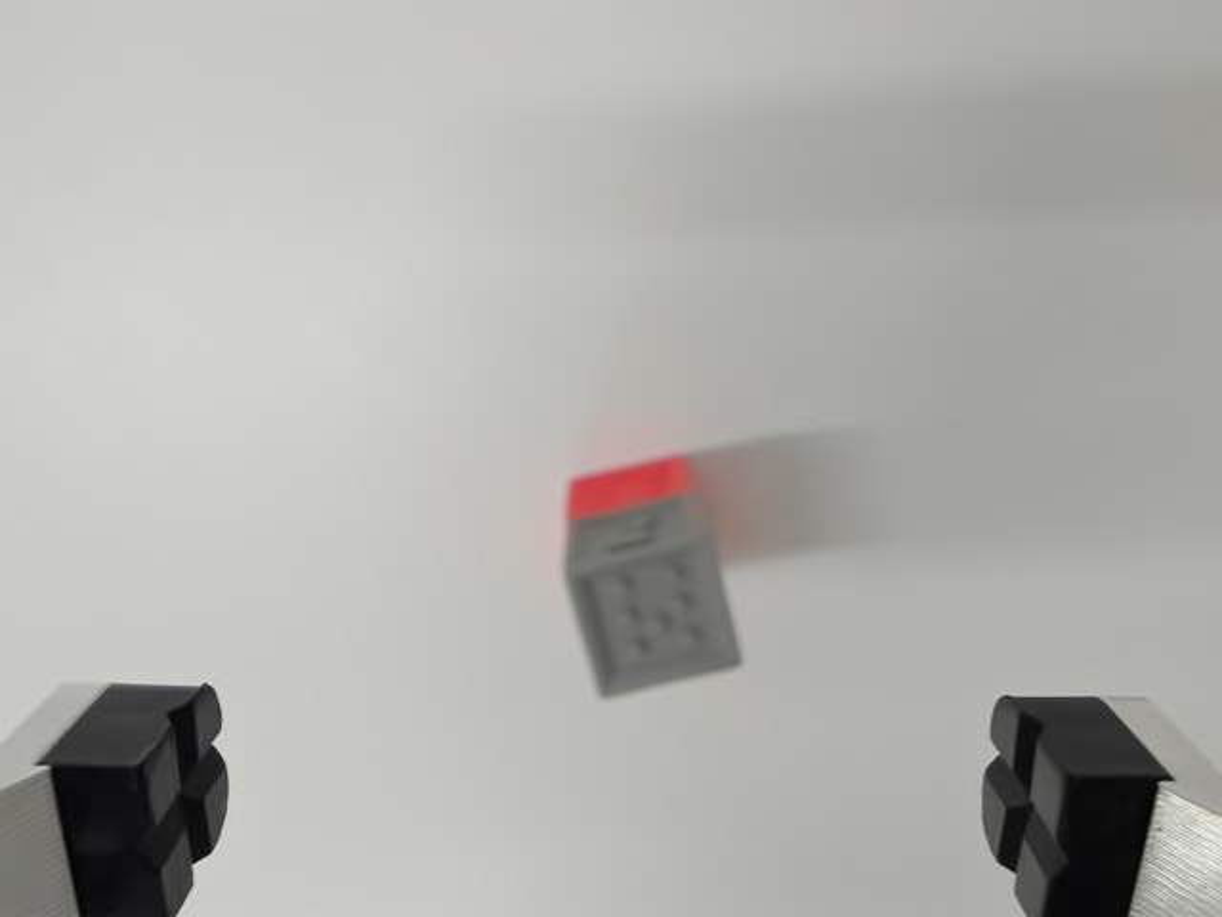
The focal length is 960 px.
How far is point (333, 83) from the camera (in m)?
0.398
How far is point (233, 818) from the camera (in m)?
0.486
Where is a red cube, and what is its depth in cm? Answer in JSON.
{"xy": [627, 486], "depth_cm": 41.9}
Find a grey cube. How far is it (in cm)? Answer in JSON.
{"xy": [657, 604], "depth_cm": 35.0}
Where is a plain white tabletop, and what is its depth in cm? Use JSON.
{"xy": [308, 289], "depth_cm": 42.0}
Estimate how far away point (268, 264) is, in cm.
41.7
